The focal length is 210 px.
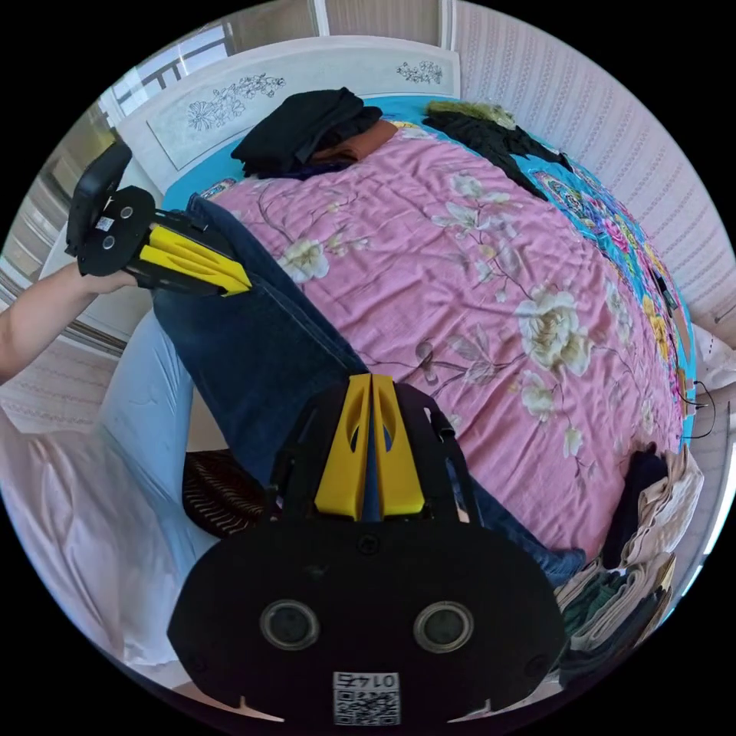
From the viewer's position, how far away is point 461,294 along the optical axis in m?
0.320

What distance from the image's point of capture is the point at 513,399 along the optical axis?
27.3cm

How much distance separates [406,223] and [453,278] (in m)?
0.149

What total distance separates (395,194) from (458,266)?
0.746ft

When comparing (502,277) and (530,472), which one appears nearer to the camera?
(530,472)

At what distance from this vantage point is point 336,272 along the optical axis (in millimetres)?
327

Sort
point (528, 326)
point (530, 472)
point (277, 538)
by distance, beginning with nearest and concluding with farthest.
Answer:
point (277, 538)
point (530, 472)
point (528, 326)

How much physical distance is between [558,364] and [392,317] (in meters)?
0.299

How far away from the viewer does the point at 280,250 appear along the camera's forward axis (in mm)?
344

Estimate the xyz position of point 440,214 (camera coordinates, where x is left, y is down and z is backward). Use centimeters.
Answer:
(-15.0, -33.4, -35.6)

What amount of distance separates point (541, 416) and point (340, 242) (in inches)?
17.31

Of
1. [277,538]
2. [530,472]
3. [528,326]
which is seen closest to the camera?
[277,538]

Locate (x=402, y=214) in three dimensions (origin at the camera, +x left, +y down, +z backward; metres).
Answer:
(-0.069, -0.322, -0.356)

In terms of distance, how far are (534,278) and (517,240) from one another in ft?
0.323

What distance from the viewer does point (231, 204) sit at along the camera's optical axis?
393 millimetres

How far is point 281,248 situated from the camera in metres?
0.344

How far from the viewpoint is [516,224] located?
1.122ft

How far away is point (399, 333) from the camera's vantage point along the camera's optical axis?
0.307 meters

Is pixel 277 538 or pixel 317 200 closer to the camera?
pixel 277 538

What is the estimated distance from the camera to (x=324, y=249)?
337 millimetres

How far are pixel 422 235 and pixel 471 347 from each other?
9.08 inches

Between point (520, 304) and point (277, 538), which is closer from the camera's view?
point (277, 538)

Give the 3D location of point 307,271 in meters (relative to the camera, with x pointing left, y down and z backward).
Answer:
(0.102, -0.178, -0.331)
